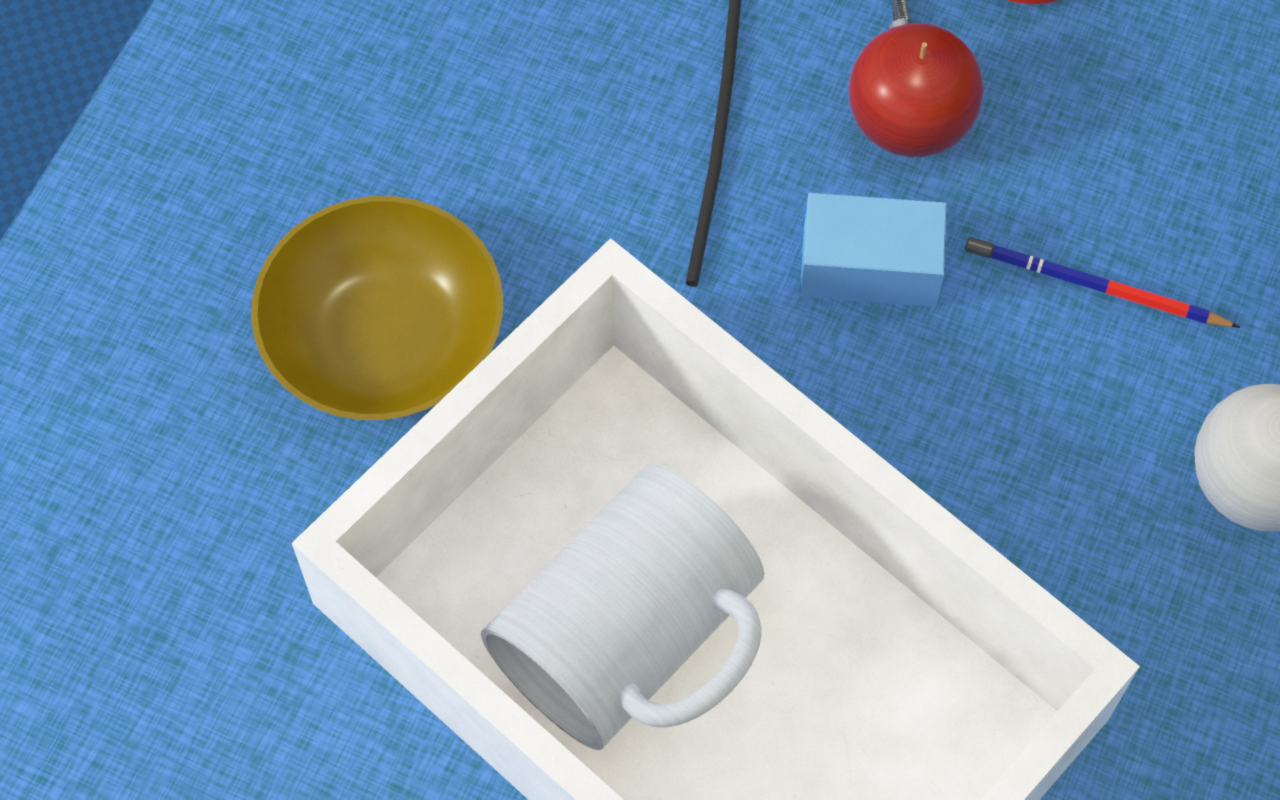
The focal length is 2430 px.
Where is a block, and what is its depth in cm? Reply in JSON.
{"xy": [873, 249], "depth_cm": 114.0}
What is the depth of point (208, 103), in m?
1.214
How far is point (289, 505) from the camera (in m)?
1.123
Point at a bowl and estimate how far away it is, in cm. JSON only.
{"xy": [376, 307], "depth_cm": 116.1}
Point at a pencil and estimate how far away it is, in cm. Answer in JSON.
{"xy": [1095, 282], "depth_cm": 116.4}
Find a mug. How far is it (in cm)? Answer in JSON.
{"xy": [631, 611], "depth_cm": 102.4}
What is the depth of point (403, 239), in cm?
116.4
